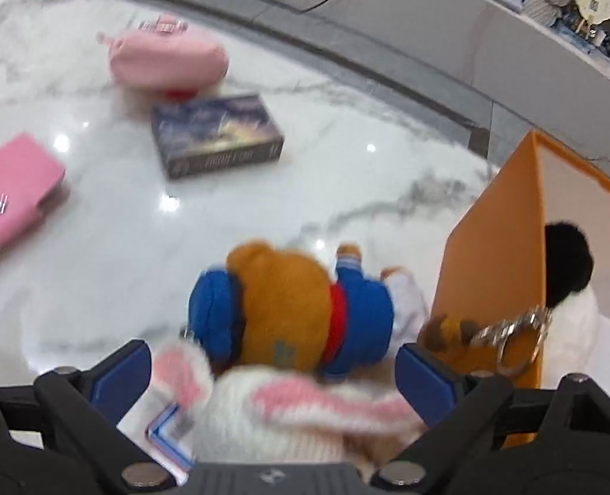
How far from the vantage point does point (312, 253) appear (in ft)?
0.965

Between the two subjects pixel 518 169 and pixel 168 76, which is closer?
pixel 518 169

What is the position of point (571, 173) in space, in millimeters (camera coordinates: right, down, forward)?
(174, -47, 244)

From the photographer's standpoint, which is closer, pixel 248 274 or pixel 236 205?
pixel 248 274

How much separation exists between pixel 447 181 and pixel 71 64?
0.366 metres

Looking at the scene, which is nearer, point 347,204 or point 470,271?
point 470,271

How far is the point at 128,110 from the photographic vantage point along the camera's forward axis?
330 mm

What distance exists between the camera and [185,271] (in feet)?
0.867

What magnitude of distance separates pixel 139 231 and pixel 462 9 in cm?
124.4

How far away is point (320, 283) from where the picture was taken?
0.704 feet

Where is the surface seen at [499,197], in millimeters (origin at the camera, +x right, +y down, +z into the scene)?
(122, -31, 254)

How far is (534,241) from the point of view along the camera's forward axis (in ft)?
0.614

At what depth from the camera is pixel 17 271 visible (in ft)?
0.764

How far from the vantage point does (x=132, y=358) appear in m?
0.110

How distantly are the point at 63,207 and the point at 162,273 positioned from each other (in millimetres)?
88

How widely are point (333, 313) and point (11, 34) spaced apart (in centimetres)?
45.2

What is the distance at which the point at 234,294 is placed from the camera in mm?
199

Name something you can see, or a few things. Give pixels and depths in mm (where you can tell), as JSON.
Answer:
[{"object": "keyring", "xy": [516, 330]}, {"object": "orange box", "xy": [487, 255], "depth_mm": 237}]
